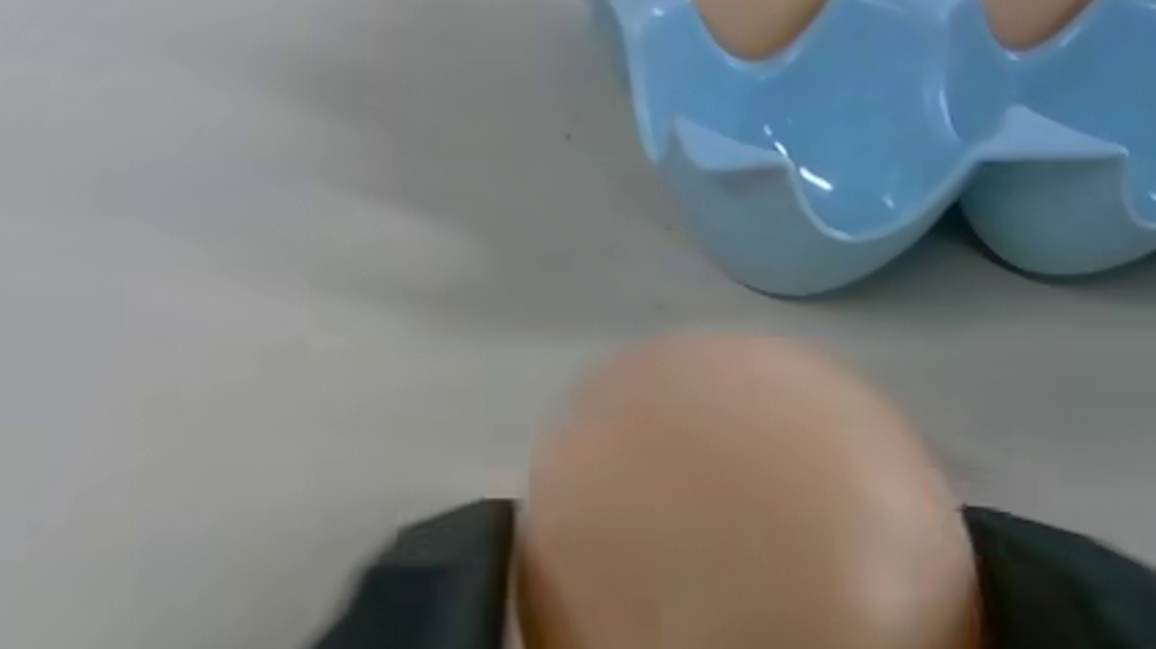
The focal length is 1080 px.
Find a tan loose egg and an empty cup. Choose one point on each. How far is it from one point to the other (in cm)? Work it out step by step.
Tan loose egg: pixel (743, 592), depth ≈ 8.4 cm
Empty cup: pixel (839, 182), depth ≈ 15.4 cm
Offset in the image plane ≈ 5.4 cm
Depth offset = 15.4 - 8.4 = 7.0 cm
Distance = √(offset in the image plane² + depth offset²) = √(5.4² + 7.0²) = 8.8 cm
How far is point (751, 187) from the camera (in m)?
0.138
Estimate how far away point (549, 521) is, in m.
0.094
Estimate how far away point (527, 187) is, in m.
0.184
